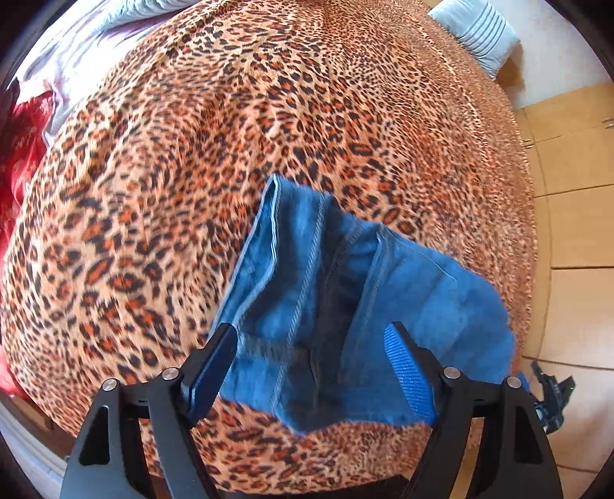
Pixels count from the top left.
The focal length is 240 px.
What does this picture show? It shows a wide-angle view of a gripper over a crumpled blue denim garment on a leopard-print blanket.
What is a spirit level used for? It is used to check whether a surface is perfectly horizontal or vertical.
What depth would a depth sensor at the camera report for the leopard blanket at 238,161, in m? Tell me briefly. Looking through the camera, the leopard blanket at 238,161 is about 0.187 meters away.
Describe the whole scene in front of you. A piece of blue denim clothing lies crumpled on a bed covered with a leopard-print blanket, with my two black gripper fingers reaching in from the bottom. Striped, pale blue pillow-like items sit near the top edge, and red fabric shows on the left. Along the right side are light wood-coloured panels that look like cabinets or drawers, and a dark mechanical device is near the lower right.
